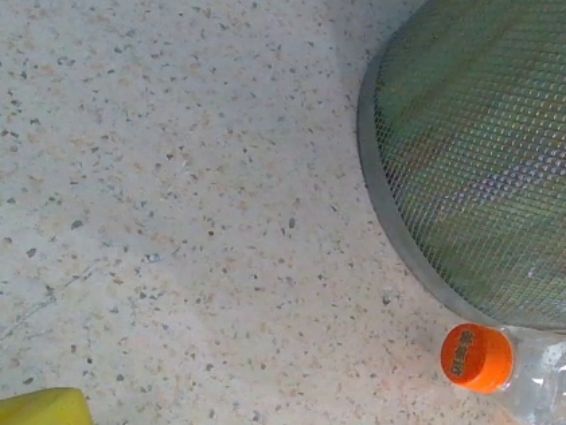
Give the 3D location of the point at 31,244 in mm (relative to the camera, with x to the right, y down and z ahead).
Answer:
(-93, 12, 204)

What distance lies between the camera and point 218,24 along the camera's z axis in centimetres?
26.9

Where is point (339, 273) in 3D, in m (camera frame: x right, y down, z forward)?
(0.029, 0.031, 0.260)

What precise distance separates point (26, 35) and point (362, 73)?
0.171m

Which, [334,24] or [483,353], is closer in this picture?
[483,353]

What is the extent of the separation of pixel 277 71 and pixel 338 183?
66 mm

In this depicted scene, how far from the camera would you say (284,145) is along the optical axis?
26.7 centimetres

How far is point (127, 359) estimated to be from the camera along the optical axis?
8.13 inches

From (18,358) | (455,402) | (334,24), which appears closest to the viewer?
(18,358)

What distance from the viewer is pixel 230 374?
0.728 feet

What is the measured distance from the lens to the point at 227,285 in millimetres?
233

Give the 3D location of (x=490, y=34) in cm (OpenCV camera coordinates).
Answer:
(8.7, -7.5, 21.3)

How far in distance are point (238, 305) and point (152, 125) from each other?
88mm

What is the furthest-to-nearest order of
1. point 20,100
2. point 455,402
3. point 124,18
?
point 455,402
point 124,18
point 20,100

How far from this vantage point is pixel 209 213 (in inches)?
9.38

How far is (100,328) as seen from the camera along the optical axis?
8.08 inches

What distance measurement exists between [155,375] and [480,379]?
14.2cm

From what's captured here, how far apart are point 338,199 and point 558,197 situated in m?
0.108

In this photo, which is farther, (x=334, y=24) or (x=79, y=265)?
(x=334, y=24)

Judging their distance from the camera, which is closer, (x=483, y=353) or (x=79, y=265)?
(x=79, y=265)

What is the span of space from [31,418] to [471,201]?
206mm

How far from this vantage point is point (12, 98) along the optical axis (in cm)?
21.6

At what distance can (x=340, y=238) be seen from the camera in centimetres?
26.6
